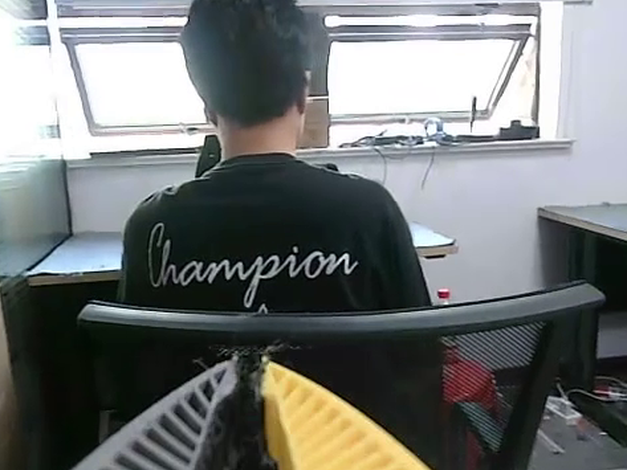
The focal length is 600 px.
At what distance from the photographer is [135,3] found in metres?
2.083

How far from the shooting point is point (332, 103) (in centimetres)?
238.5

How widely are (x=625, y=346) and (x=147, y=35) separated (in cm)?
226.3

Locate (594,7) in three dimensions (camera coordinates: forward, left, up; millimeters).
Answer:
(2320, -1055, 857)

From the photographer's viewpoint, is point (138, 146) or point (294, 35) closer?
point (294, 35)

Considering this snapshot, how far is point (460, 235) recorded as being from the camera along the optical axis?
7.966ft

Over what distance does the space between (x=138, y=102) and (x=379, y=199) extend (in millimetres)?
1812

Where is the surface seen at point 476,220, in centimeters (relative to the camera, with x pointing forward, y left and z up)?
(242.6, -65.2, 5.8)

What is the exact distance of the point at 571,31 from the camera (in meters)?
2.331

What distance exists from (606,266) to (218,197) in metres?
2.086

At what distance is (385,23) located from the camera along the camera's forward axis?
2335mm

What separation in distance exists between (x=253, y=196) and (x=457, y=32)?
1916mm

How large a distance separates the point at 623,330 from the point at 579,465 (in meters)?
0.879

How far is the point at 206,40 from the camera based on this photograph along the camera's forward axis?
0.778 meters

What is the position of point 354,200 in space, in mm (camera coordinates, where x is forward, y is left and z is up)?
(771, -53, 44)

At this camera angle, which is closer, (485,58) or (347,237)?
(347,237)

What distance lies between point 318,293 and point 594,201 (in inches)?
81.64

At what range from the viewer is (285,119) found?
32.67 inches

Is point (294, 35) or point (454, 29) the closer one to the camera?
point (294, 35)

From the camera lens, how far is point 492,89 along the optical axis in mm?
2492

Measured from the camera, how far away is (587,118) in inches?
94.94
